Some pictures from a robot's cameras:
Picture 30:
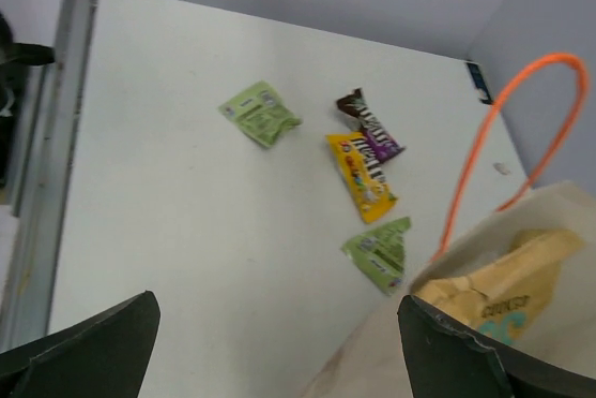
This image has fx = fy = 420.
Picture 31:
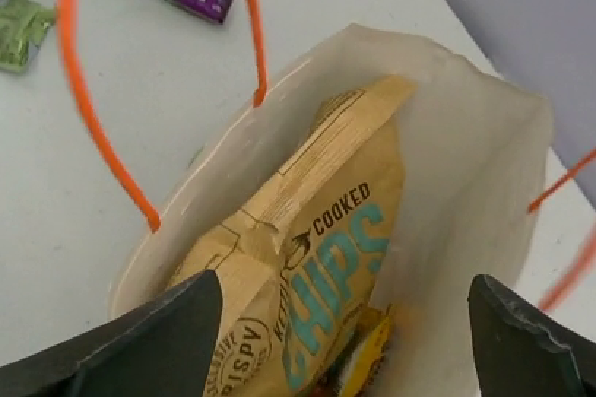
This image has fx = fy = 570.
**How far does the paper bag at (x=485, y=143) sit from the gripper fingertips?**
21.7 cm

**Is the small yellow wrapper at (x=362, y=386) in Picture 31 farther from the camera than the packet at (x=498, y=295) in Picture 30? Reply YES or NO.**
YES

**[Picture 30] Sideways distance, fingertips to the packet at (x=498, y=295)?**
right 13.9 cm

